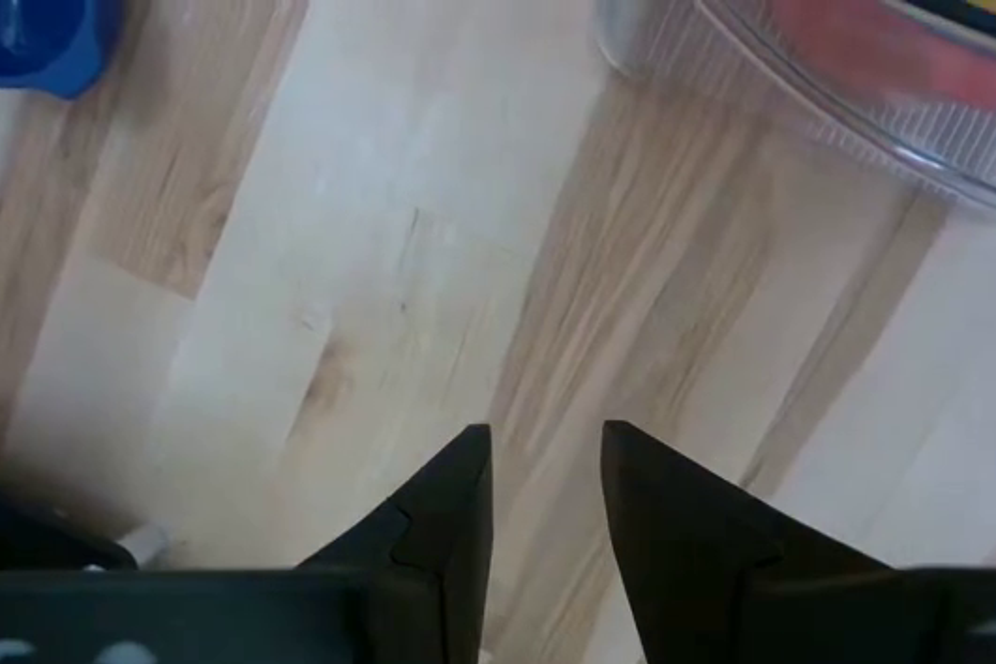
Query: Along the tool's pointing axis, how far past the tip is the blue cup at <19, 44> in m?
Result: 0.099
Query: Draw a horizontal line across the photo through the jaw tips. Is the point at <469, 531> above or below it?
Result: below
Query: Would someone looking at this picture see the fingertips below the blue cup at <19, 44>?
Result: yes
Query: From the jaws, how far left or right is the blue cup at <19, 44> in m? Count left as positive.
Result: 0.148
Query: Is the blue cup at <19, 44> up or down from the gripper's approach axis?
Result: up
